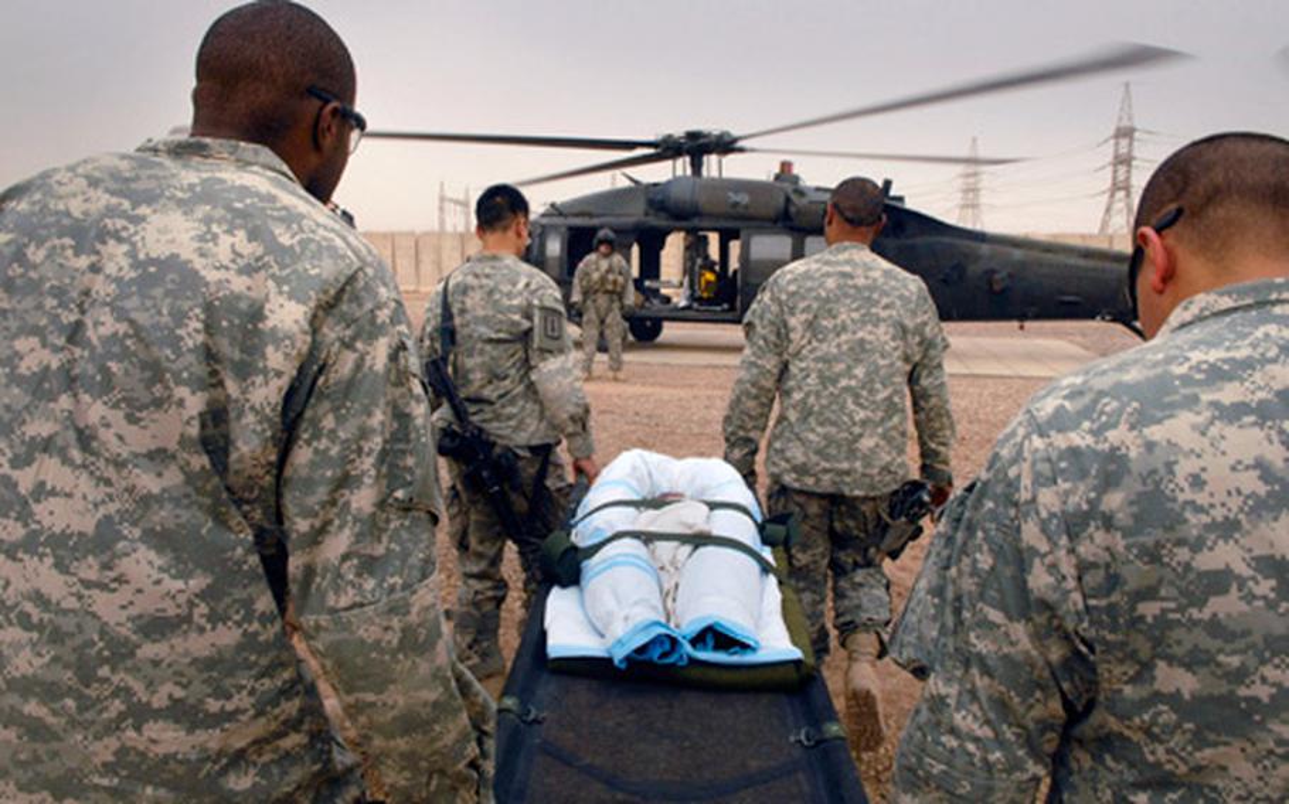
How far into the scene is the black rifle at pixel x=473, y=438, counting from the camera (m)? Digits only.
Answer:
3.69
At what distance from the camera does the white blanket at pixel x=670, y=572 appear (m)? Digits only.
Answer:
3.07
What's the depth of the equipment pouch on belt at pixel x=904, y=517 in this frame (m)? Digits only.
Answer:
3.48
